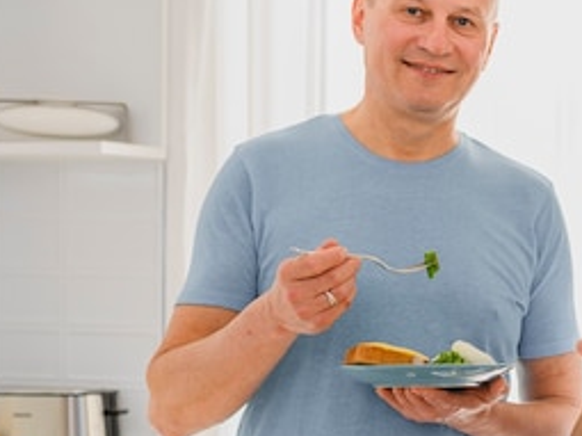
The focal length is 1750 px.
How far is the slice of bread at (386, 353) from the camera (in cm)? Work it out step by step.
Opposite edges: (343, 358), (428, 357)
Actual size ~ 11.2 cm
Size in the image = sqrt((428 - 343)**2 + (358 - 357)**2) = 85 px
Distance from the camera = focal length * actual size / size in the image = 1750 * 11.2 / 85 = 230.6 cm
